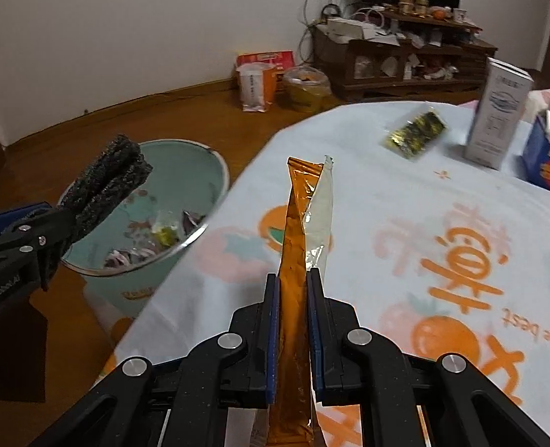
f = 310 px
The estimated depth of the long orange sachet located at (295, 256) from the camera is 126mm.
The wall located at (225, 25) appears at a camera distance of 1651mm.
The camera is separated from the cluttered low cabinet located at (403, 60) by 1669mm.
